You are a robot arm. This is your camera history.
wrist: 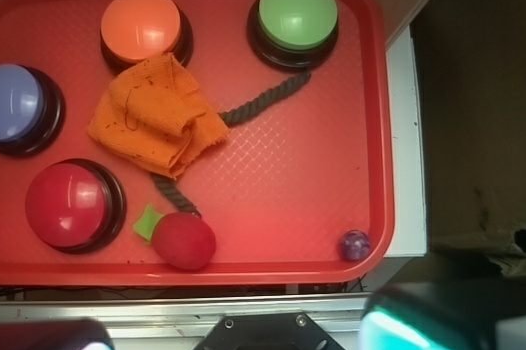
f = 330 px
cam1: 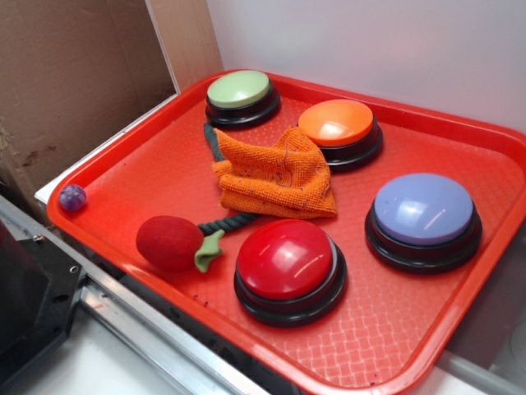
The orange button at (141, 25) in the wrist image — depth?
Its depth is about 280 millimeters.
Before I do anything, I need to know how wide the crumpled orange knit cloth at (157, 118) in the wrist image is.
About 94 millimeters across.
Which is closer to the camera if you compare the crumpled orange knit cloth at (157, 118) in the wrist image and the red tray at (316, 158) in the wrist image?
The crumpled orange knit cloth is nearer the lens.
